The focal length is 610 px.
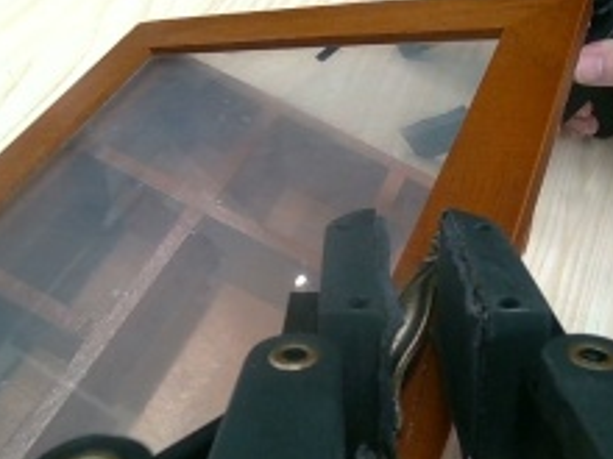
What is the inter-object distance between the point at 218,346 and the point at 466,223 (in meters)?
0.10

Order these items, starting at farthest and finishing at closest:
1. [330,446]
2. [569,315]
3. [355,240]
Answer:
[569,315], [355,240], [330,446]

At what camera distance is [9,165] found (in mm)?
257

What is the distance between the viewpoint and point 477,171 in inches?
6.23

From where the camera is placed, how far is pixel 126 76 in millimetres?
286

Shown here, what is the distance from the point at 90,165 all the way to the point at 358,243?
0.18m

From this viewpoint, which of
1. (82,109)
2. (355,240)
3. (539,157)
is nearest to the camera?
(355,240)

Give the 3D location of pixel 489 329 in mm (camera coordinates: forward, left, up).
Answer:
(75, -23, -13)

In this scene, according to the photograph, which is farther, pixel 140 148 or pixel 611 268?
pixel 611 268

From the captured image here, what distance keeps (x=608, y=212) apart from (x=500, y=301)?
12.46 inches

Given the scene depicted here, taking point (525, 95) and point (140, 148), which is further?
point (140, 148)

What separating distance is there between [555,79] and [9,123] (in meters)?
0.26

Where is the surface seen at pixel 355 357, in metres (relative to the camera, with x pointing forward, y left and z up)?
(0.079, -0.006, -0.017)

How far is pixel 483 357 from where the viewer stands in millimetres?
76

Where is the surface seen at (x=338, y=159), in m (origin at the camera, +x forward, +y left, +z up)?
(0.206, -0.011, 0.024)

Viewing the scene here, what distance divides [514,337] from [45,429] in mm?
149

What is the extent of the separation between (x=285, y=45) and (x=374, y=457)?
21.1 cm

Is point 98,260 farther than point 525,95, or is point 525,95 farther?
point 98,260

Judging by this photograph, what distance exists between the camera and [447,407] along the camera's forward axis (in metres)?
0.10

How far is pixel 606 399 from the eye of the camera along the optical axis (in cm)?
6.2

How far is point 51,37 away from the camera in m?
0.34

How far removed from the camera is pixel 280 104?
23.8cm

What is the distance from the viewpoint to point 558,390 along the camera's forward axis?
2.57 inches
